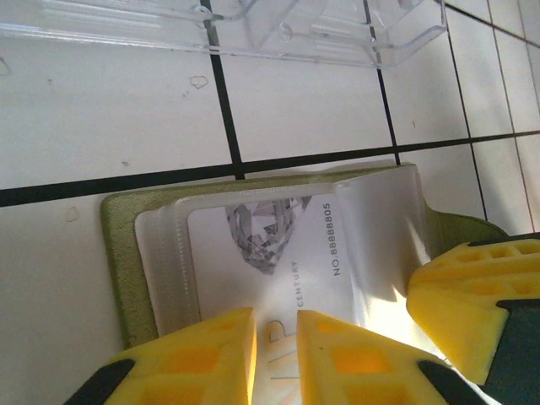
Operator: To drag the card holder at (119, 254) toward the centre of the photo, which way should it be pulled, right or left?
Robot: right
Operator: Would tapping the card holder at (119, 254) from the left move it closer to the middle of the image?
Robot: yes
